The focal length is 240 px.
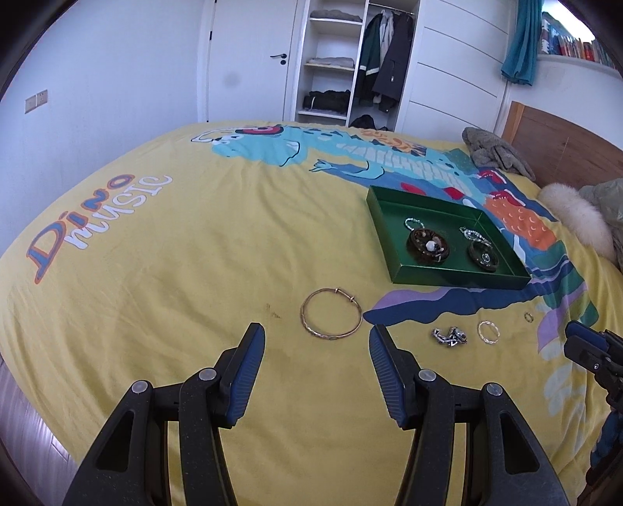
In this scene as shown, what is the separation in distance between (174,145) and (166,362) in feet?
2.573

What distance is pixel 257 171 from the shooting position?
1.608 feet

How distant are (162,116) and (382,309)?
7.453 feet

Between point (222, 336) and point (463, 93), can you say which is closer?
point (222, 336)

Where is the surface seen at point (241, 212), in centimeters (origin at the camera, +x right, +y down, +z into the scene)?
(-12.6, -8.8, 38.0)

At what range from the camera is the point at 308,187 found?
466mm

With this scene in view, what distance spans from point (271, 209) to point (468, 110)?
1.667m

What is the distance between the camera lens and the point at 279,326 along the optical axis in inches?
9.75

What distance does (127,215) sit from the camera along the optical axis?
34.3cm

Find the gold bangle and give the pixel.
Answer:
(331, 313)

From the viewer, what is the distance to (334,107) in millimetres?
1464

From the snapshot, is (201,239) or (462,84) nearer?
(201,239)

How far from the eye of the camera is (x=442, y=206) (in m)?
0.467

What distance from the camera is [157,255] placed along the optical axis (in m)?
0.283

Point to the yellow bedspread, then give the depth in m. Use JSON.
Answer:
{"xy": [187, 273], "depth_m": 0.272}

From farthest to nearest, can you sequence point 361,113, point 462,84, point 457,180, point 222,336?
point 361,113 → point 462,84 → point 457,180 → point 222,336

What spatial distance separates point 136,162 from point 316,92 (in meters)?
1.429

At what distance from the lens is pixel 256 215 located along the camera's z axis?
14.79 inches

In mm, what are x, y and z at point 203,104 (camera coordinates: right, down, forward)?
(-1152, -1638, 1838)
